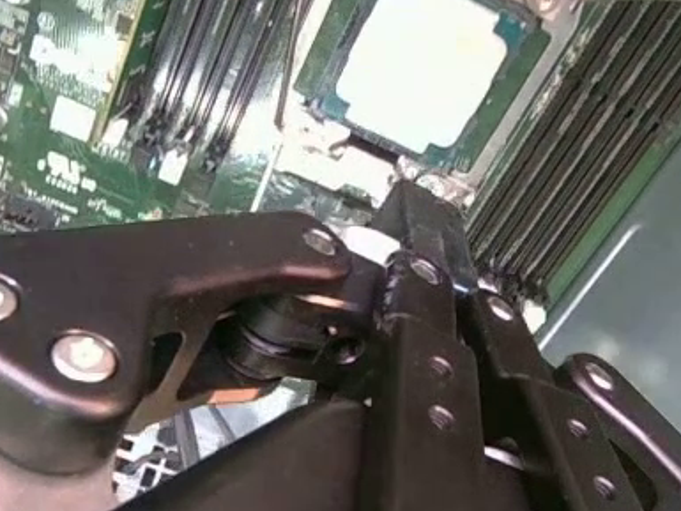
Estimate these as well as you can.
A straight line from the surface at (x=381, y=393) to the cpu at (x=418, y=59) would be 15.4 cm long.
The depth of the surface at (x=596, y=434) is 9.4 cm.
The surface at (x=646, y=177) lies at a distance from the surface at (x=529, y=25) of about 7.1 cm.
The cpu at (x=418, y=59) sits 21.6 cm from the camera.
